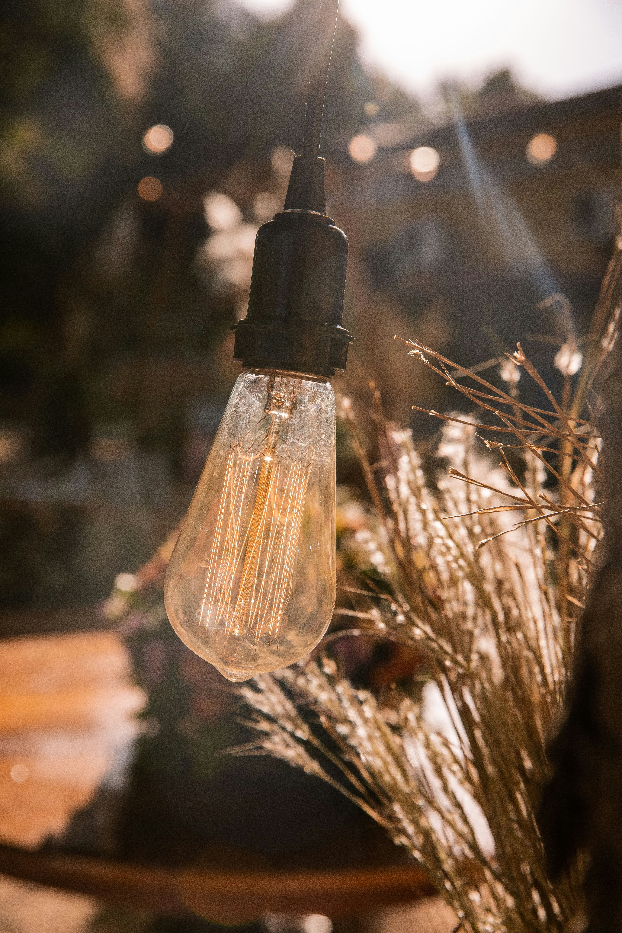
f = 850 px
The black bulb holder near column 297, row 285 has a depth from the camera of 304mm.
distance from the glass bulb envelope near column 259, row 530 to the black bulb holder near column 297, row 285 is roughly 89mm
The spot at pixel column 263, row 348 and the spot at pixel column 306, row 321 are 18mm apart.
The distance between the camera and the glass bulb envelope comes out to 308mm.
